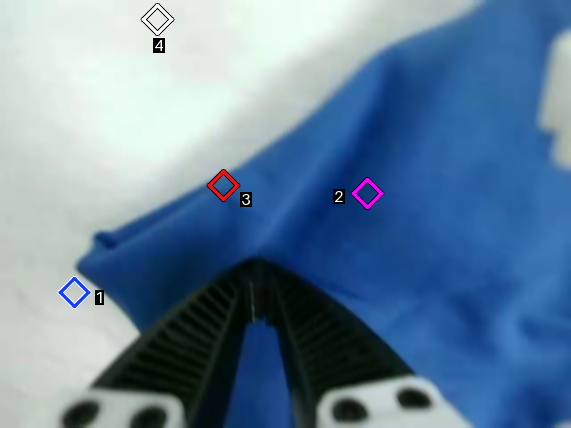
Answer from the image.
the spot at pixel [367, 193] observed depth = 14.0 centimeters.
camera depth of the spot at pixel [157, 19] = 12.8 centimeters.
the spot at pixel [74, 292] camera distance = 16.2 centimeters.
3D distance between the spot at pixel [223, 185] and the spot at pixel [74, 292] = 7.9 centimeters.
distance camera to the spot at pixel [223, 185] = 13.8 centimeters.
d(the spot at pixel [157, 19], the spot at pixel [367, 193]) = 8.9 centimeters.
